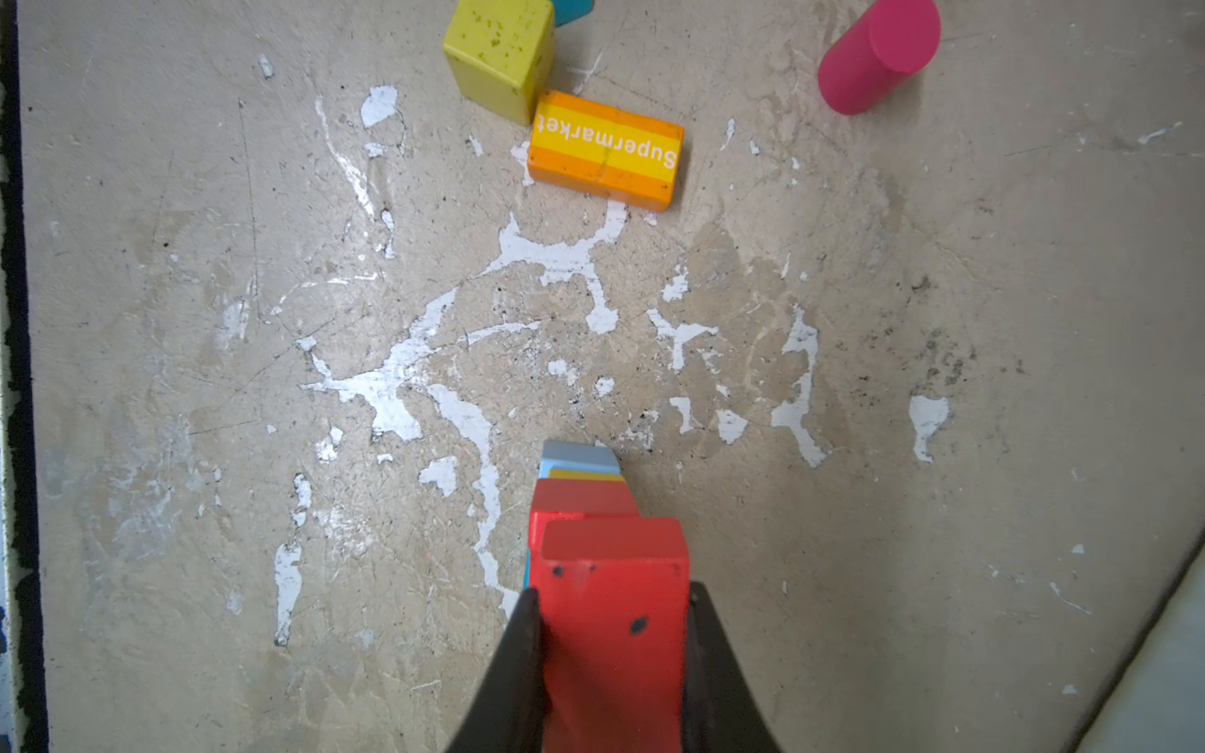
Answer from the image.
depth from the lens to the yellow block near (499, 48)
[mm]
145
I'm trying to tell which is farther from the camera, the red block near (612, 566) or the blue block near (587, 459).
blue block
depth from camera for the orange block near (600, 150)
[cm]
16.5
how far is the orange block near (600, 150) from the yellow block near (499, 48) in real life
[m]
0.046
